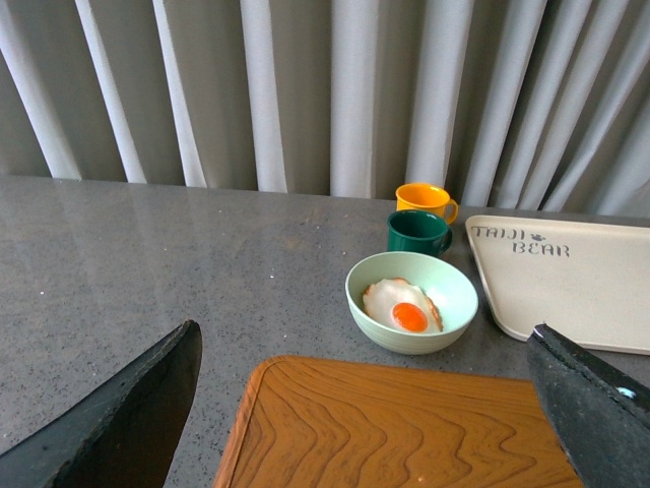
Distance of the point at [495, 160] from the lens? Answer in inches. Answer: Depth: 25.7 inches.
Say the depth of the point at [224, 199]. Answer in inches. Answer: I'd estimate 27.4 inches.
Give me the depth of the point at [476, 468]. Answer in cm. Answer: Roughly 29.6 centimetres.
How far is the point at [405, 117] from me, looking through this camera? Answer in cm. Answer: Its depth is about 64.0 centimetres.
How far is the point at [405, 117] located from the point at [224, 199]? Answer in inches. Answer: I'd say 12.9 inches.
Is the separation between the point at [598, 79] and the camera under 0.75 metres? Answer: yep
